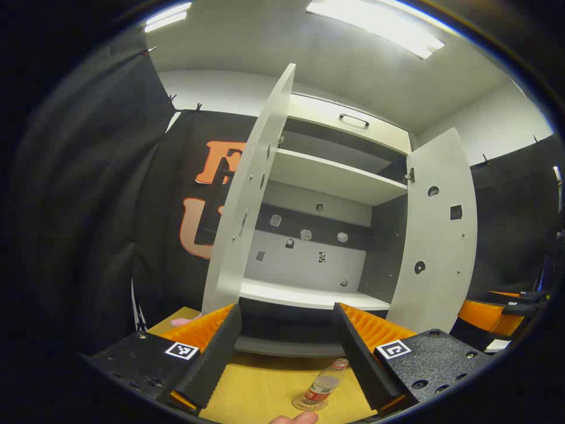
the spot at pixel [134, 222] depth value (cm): 74.8
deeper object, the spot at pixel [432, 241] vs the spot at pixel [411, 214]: spot at pixel [411, 214]
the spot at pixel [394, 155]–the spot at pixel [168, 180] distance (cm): 109.9
